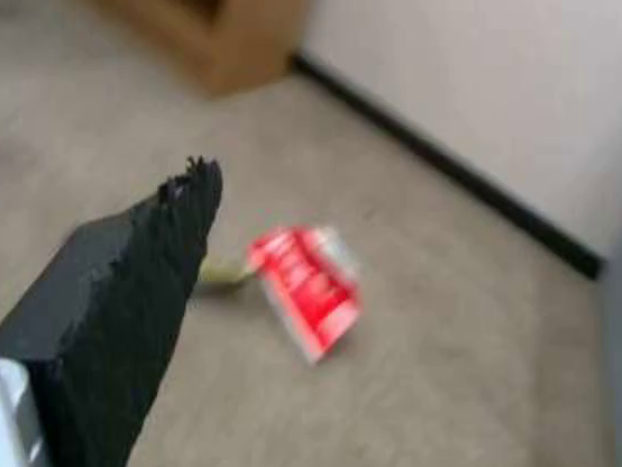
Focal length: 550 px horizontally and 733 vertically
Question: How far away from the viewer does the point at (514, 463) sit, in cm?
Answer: 63.9

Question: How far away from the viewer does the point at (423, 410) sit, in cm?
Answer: 64.6

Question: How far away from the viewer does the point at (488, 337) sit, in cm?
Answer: 82.7

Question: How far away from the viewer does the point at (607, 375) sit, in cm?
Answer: 81.4

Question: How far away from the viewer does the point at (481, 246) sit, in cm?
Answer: 107.0

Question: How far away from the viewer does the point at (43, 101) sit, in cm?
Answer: 80.7

